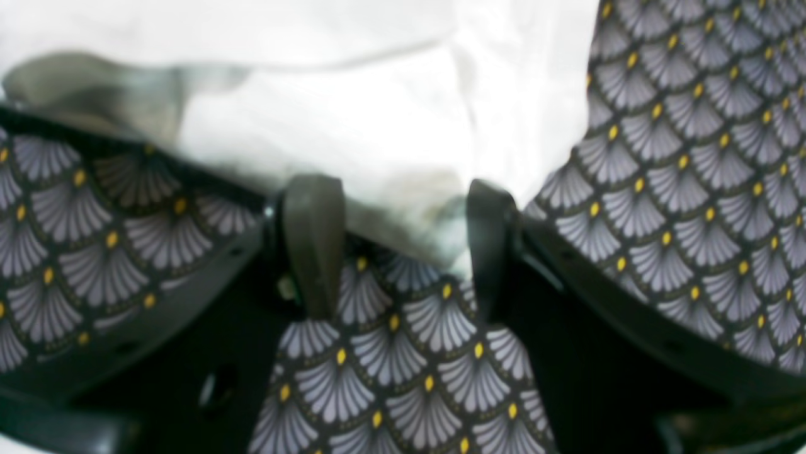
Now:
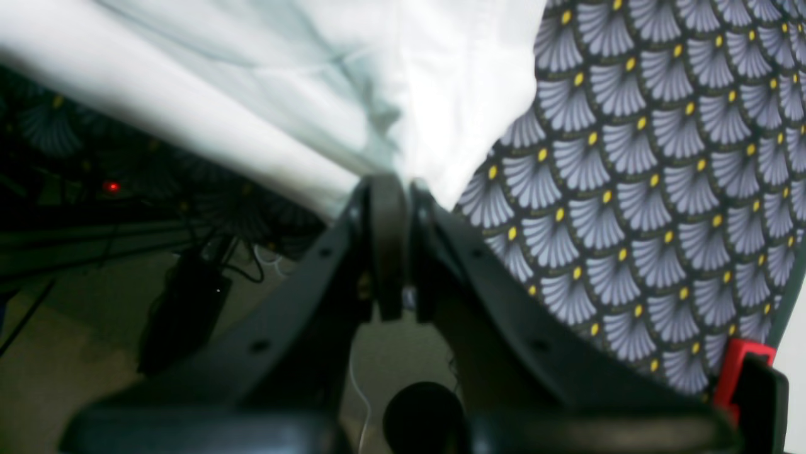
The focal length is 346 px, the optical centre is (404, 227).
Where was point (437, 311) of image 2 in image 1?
on the gripper
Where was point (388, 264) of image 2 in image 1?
on the gripper
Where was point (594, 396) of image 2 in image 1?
on the gripper
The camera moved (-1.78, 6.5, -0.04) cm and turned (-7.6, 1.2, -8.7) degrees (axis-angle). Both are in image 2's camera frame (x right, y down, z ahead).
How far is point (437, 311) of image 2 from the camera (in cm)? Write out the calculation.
Match in image 1: it moves with the camera, so can't triangulate
Depth by eye ≈ 9.5 cm
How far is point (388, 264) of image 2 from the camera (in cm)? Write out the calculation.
Match in image 1: it moves with the camera, so can't triangulate
Depth by eye ≈ 9.5 cm
